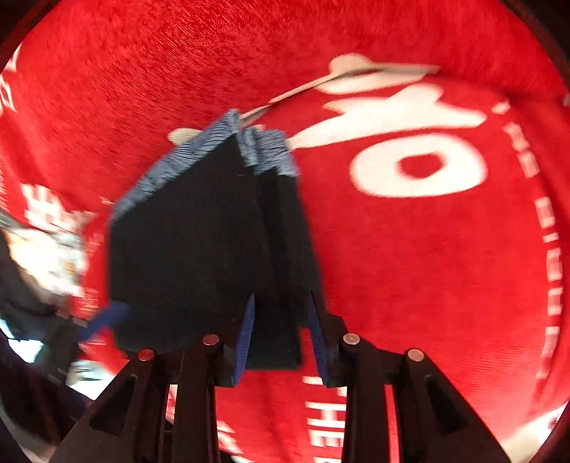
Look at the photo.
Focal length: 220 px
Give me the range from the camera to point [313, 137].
approx. 20.2 cm

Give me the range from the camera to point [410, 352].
approx. 6.3 cm

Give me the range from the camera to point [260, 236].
approx. 16.7 cm

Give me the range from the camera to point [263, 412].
approx. 18.4 cm

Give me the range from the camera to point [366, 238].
approx. 16.7 cm

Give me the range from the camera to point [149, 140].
approx. 21.5 cm

